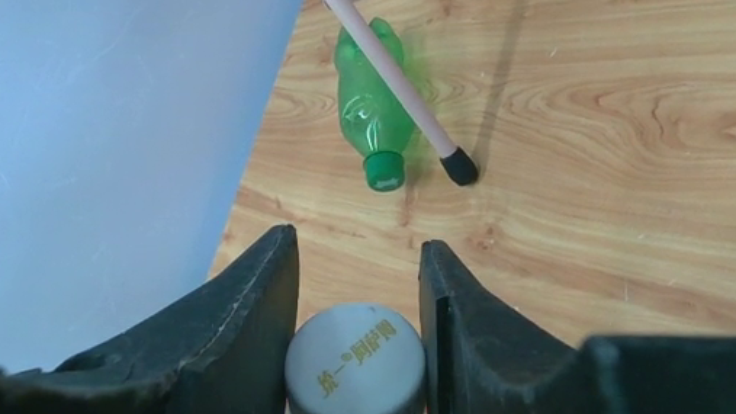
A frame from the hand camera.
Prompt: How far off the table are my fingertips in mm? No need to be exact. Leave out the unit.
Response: 221

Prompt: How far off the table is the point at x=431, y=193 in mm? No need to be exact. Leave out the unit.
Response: 0

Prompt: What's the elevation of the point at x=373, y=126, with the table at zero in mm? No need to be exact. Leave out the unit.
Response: 44

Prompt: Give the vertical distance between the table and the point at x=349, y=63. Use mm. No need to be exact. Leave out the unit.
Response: 57

